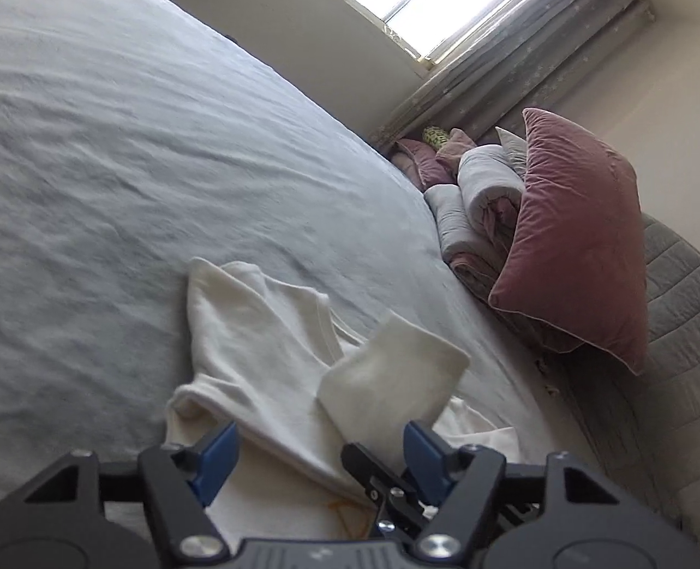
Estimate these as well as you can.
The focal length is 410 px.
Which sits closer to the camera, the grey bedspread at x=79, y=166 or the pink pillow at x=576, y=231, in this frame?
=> the grey bedspread
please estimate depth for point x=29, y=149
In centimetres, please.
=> 21.3 cm
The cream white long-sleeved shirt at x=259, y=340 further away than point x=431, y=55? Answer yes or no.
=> no
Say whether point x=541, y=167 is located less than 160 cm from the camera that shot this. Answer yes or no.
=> yes
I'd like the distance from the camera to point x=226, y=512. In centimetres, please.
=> 15.7 cm
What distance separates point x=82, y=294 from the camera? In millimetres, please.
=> 183 mm
